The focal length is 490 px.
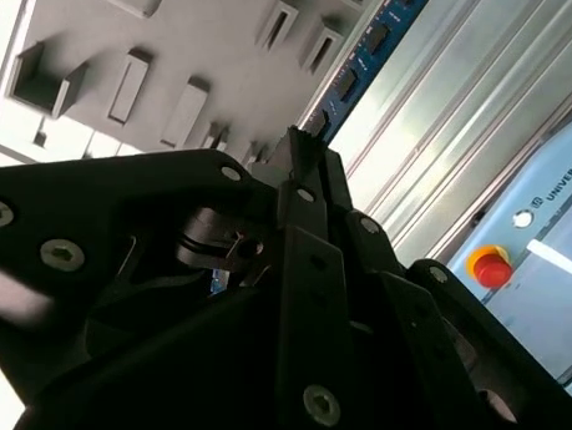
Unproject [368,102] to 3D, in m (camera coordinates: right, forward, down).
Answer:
(0.065, 0.392, -0.089)

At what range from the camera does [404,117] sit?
400 millimetres

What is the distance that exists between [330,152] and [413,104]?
0.859ft

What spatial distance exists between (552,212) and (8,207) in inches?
16.96

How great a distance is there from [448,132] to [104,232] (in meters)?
0.374

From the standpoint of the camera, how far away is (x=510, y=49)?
1.227ft

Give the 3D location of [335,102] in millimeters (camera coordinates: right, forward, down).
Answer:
(17, 169, -39)

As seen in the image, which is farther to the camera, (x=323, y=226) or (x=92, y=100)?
(x=92, y=100)

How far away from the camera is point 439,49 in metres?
0.371

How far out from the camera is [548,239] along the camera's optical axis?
1.415 ft

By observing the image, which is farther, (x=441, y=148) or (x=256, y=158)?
(x=441, y=148)

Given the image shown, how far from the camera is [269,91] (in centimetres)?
37.7

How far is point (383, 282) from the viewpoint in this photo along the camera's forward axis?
10.2cm

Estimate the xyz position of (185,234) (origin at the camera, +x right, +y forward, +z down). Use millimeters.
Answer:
(-22, 108, 4)

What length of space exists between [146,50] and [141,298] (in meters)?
0.305

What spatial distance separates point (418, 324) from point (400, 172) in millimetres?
347

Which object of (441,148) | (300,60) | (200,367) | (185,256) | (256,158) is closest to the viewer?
(200,367)

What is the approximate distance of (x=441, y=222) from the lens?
1.495ft

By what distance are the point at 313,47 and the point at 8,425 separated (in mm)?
317

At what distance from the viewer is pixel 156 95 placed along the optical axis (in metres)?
0.375

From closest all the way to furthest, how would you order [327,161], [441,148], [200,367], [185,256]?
1. [200,367]
2. [185,256]
3. [327,161]
4. [441,148]

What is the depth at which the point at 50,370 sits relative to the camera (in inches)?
2.62

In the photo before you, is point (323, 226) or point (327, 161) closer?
point (323, 226)
